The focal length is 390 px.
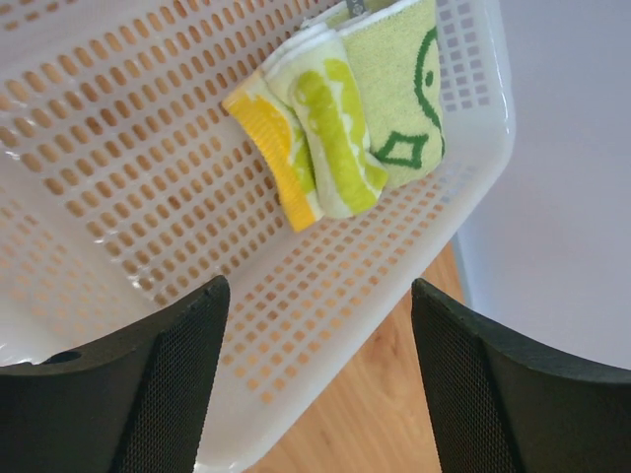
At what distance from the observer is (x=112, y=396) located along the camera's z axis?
0.07m

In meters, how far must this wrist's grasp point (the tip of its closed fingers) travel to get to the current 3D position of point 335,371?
0.11

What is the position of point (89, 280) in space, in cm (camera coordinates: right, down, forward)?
(-13.0, 2.3, 21.3)

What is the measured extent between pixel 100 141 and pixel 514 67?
0.34 metres

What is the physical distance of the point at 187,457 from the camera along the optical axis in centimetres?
10.6

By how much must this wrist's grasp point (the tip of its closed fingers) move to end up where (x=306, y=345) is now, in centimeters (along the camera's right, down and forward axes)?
(-0.9, 4.7, 9.7)

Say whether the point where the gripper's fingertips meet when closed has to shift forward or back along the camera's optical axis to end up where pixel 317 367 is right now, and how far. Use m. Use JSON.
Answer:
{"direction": "forward", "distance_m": 0.085}

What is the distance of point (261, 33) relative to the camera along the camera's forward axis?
0.28 meters

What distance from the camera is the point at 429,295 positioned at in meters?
0.13

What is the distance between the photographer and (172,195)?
25.5 centimetres

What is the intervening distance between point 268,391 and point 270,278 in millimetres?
90

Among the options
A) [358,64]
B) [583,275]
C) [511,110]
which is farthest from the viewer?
[583,275]

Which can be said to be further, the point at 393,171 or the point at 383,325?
the point at 383,325

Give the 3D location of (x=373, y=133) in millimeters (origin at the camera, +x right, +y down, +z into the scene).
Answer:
(39, -80, 292)

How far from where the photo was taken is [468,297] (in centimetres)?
53.5

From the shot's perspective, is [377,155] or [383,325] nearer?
[377,155]

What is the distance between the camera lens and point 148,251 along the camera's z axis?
0.25 metres

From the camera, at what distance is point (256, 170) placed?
0.29m

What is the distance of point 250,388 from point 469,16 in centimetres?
30.5

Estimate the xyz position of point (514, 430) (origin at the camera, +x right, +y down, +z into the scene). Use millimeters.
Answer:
(36, 36, 71)

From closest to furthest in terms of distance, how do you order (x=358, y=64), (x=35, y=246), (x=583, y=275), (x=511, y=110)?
(x=35, y=246), (x=358, y=64), (x=511, y=110), (x=583, y=275)

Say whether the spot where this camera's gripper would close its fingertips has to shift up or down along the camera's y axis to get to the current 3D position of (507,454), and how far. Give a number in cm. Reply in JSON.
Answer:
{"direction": "down", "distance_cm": 2.1}

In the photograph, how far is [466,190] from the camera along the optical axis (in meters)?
0.31

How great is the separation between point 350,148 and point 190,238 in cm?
12.7

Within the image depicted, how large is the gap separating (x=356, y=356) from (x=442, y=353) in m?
0.31

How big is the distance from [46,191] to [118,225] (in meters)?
0.04

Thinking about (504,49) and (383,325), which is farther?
(383,325)
